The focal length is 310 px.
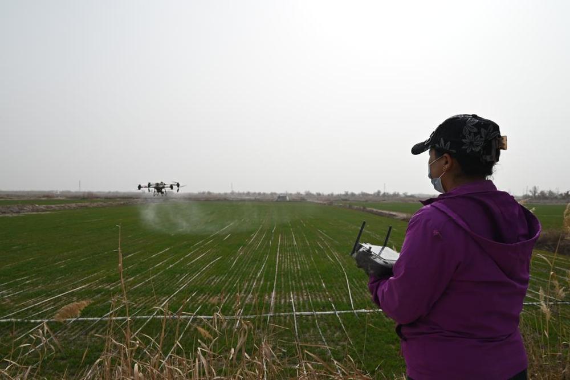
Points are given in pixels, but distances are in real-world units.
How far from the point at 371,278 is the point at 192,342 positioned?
6824 mm

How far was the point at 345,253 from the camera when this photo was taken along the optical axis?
17719 millimetres

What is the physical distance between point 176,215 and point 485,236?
44454mm

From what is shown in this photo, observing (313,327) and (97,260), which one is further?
(97,260)

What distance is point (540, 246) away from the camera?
19484 mm

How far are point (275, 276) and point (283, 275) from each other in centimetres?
41

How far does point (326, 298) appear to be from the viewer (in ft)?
33.2

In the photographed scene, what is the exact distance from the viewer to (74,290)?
35.9 ft

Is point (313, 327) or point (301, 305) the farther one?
point (301, 305)

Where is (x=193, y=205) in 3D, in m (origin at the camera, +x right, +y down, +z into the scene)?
(-20.07, 3.38, 67.38)

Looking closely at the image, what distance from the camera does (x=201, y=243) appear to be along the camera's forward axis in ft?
68.0

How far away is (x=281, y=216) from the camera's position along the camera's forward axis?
147ft

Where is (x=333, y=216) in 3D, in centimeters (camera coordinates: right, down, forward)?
(678, 373, 4275)

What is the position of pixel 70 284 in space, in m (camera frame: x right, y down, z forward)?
(-8.17, 3.60, 11.70)

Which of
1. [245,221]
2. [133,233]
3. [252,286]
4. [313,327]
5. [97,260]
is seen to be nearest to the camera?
[313,327]

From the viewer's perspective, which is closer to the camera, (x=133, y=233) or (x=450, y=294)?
(x=450, y=294)

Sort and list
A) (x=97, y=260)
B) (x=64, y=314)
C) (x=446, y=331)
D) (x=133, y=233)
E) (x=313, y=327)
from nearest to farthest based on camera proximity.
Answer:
(x=446, y=331)
(x=64, y=314)
(x=313, y=327)
(x=97, y=260)
(x=133, y=233)

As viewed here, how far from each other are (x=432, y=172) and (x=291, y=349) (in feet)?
20.0

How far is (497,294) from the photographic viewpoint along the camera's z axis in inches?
65.7

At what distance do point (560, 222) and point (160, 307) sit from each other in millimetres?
41453

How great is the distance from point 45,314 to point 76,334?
199cm

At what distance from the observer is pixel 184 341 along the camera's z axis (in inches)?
290

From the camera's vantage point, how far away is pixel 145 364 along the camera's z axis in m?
2.55
